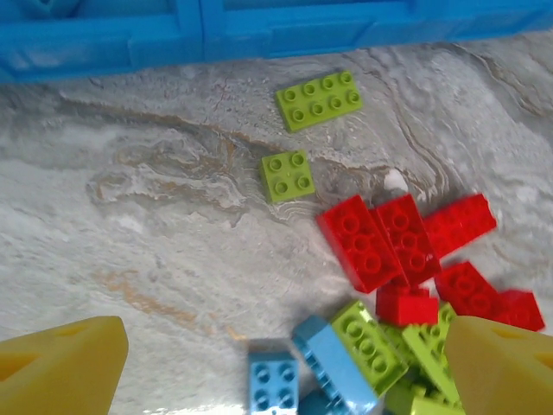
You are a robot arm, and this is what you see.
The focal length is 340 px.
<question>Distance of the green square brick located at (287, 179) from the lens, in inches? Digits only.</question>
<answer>9.2</answer>
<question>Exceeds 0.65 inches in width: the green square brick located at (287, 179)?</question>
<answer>yes</answer>
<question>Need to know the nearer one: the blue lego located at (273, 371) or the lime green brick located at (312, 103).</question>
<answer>blue lego</answer>
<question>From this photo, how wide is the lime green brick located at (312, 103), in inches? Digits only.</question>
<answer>1.3</answer>
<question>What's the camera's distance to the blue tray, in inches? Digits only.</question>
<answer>6.9</answer>
